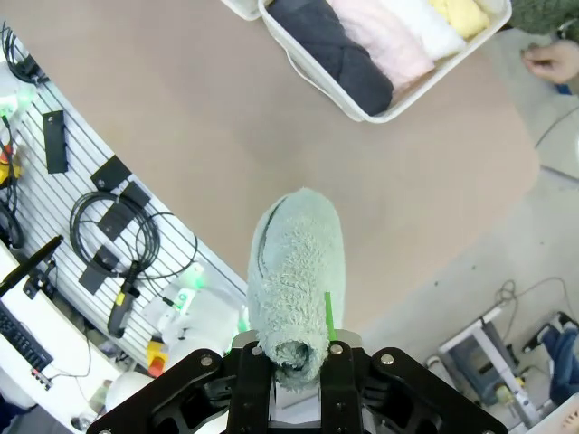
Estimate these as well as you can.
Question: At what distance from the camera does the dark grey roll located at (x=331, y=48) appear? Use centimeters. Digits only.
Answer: 36.2

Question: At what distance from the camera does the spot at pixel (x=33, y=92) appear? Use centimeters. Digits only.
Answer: 56.4

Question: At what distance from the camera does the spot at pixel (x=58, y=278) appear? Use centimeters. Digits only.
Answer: 74.0

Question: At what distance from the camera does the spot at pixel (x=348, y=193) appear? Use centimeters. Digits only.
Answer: 53.4

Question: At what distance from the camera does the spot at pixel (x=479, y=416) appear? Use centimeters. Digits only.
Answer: 6.8

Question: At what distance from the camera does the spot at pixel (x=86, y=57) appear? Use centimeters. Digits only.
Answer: 43.4

